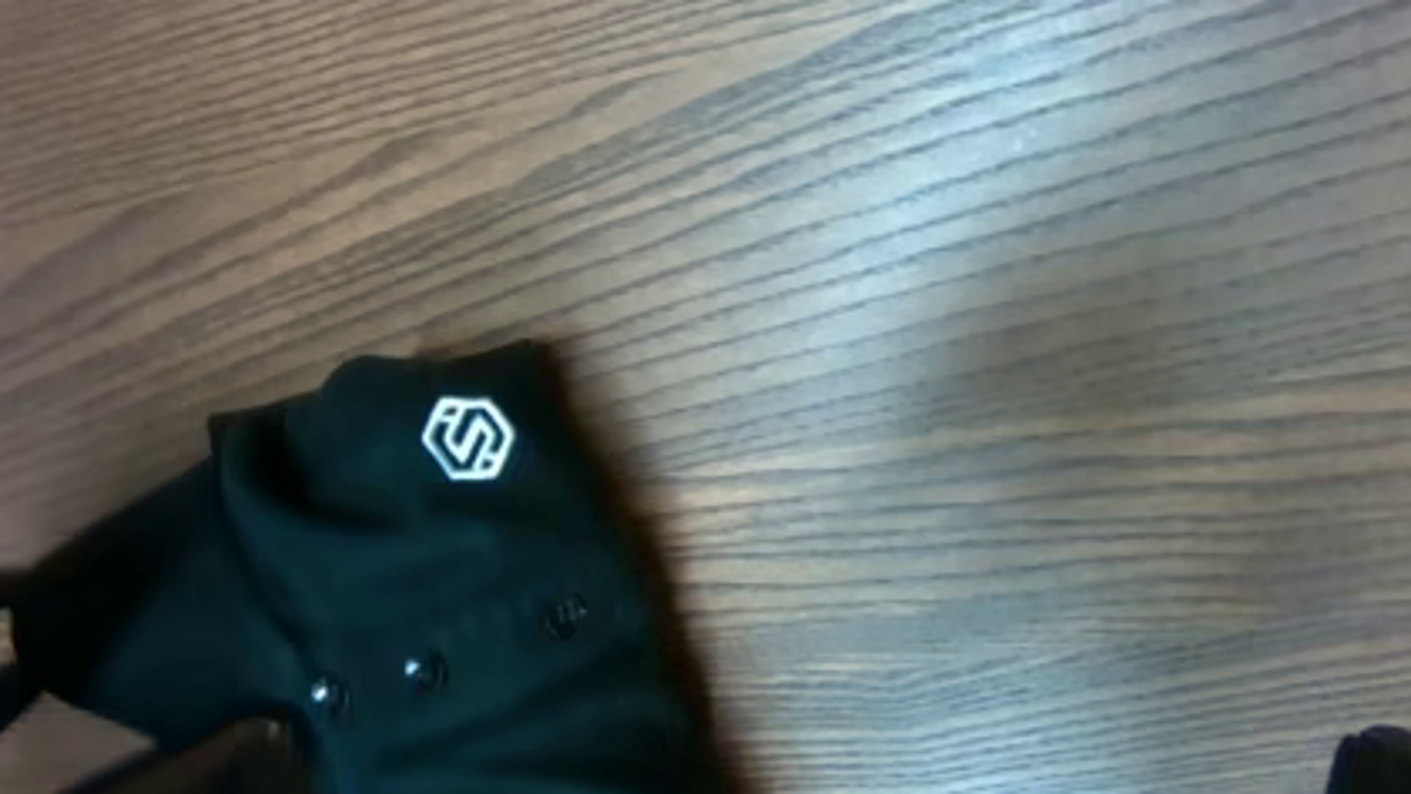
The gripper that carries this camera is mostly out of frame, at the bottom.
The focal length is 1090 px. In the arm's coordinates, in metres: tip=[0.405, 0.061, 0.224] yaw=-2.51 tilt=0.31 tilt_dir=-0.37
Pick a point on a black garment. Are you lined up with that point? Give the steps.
Black garment: at (390, 591)
Going straight down, the gripper lands at: (953, 373)
Gap right in the image ~ -0.156 m
Gap up in the image ~ -0.061 m
Image right, in the arm's axes = (cos(yaw), sin(yaw)) = (cos(-2.51), sin(-2.51)) = (-0.807, -0.590)
Image up, in the arm's axes = (-sin(yaw), cos(yaw)) = (0.590, -0.807)
Move = gap right * image right + gap up * image up = -0.156 * (-0.807, -0.590) + (-0.061) * (0.590, -0.807) = (0.090, 0.141) m
New position = tip + move = (0.405, 0.061) + (0.090, 0.141) = (0.495, 0.202) m
Length of the move = sqrt(0.090**2 + 0.141**2) = 0.167 m
Lined up (within 0.02 m)? 0.167 >= 0.02, so no
